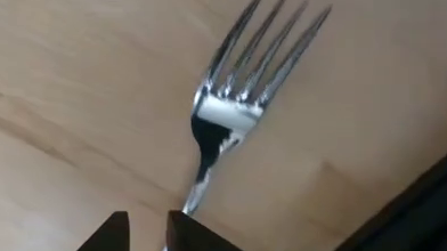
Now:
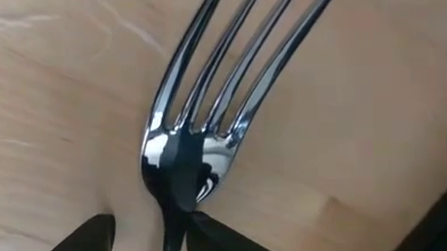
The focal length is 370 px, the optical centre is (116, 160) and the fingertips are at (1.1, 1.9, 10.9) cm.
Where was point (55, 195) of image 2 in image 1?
[128, 127]
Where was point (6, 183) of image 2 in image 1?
[98, 115]
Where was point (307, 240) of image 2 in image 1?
[304, 194]
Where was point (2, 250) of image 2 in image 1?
[87, 164]
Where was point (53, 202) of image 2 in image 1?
[126, 133]
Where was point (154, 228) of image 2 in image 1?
[192, 161]
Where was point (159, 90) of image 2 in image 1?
[210, 64]
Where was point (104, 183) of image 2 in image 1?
[164, 120]
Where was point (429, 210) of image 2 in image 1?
[408, 186]
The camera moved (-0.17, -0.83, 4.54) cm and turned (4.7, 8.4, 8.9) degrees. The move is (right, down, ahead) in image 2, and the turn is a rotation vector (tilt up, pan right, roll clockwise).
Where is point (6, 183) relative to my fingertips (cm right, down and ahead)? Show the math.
Same point in image 1: (98, 115)
Lens distortion: small
Without the rotation = (98, 115) rotated by (-4.7, -8.4, -8.9) degrees = (39, 153)
Disparity in x = 39 − 6 = 33 px
Pixels from centre = 39 − 116 = -77 px
Depth = (focal length × move right − pixels from centre × move ahead) ÷ disparity = (370 × (-0.17) − (-77) × 4.54) ÷ 33 = (-62.9 − (-349.58)) ÷ 33 = 286.68 ÷ 33 = 8.7 cm
Right of the camera = (x − centre x) × depth ÷ focal length = (6 − 116) × 8.7 ÷ 370 = -2.6 cm
Down from the camera = (y − centre y) × depth ÷ focal length = (183 − 160) × 8.7 ÷ 370 = 0.5 cm
From the fingertips = (right, down, depth) − fingertips = (-2.6, 0.5, 8.7) − (1.1, 1.9, 10.9) = (-3.7, -1.4, -2.2) cm
Between the fingers? no
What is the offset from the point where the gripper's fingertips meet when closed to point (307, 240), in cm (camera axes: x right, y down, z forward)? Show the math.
Same point in image 1: (304, 194)
Lens distortion: small
Without the rotation = (304, 194) rotated by (-4.7, -8.4, -8.9) degrees = (246, 198)
Disparity in x = 246 − 307 = -61 px
Pixels from centre = 246 − 116 = 130 px
Depth = (focal length × move right − pixels from centre × move ahead) ÷ disparity = (370 × (-0.17) − 130 × 4.54) ÷ (-61) = (-62.9 − 590.2) ÷ (-61) = -653.1 ÷ (-61) = 10.7 cm
Right of the camera = (x − centre x) × depth ÷ focal length = (307 − 116) × 10.7 ÷ 370 = 5.5 cm
Down from the camera = (y − centre y) × depth ÷ focal length = (240 − 160) × 10.7 ÷ 370 = 2.3 cm
From the fingertips = (right, down, depth) − fingertips = (5.5, 2.3, 10.7) − (1.1, 1.9, 10.9) = (4.4, 0.4, -0.2) cm
Between the fingers? maybe
